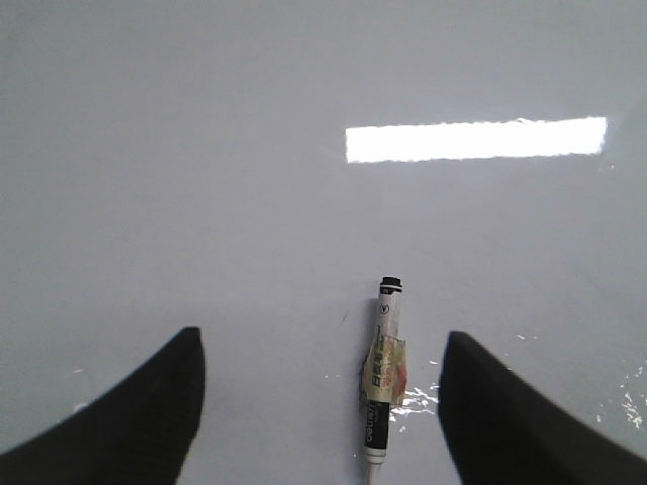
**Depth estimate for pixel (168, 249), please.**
It's roughly 0.354 meters from the lens.

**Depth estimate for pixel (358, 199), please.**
It's roughly 0.372 meters from the lens.

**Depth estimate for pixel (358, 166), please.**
It's roughly 0.379 meters from the lens.

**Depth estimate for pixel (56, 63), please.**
It's roughly 0.388 meters from the lens.

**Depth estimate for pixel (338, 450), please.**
It's roughly 0.326 meters from the lens.

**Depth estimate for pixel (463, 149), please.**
It's roughly 0.386 meters from the lens.

